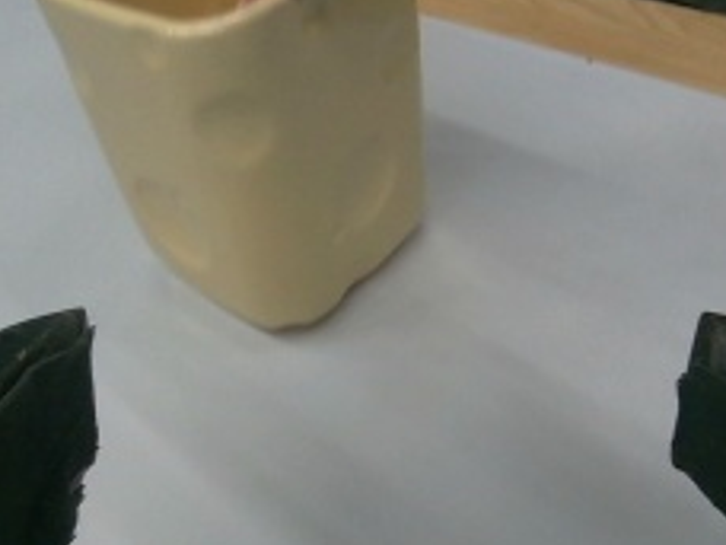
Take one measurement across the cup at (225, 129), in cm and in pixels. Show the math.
True size ≈ 9.8 cm
Edge pixels: (93, 129), (421, 129)
Apparent size = 421 - 93 = 328 px
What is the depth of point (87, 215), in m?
0.289
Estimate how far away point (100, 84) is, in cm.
18.3
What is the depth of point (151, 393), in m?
0.224
